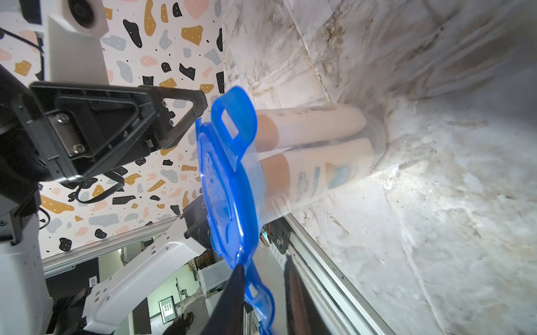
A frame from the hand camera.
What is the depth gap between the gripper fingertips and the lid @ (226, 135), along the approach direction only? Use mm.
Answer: 17 mm
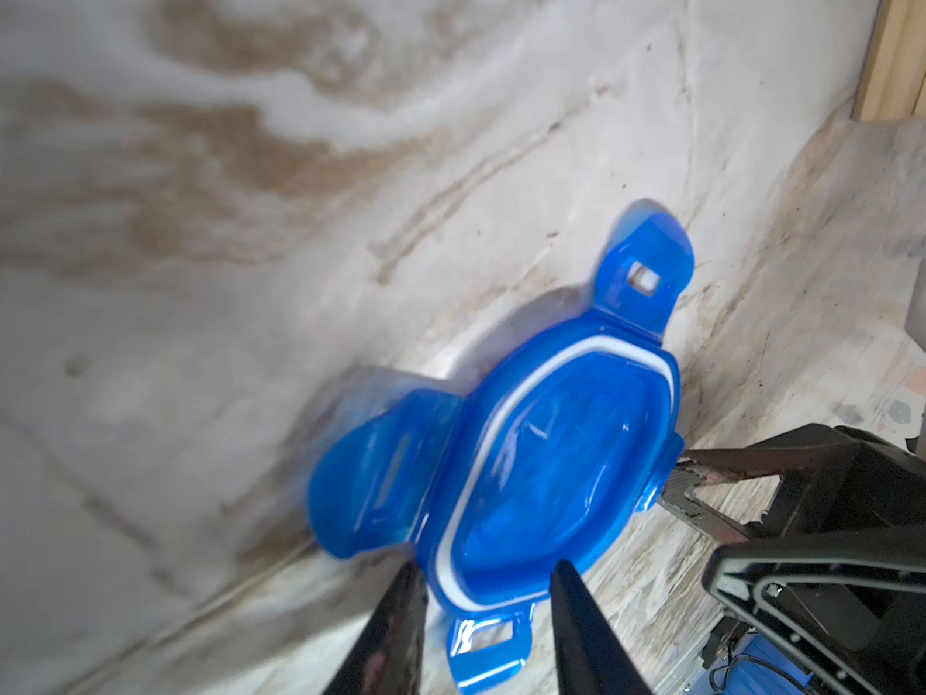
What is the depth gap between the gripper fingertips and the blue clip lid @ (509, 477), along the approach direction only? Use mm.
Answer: 8 mm
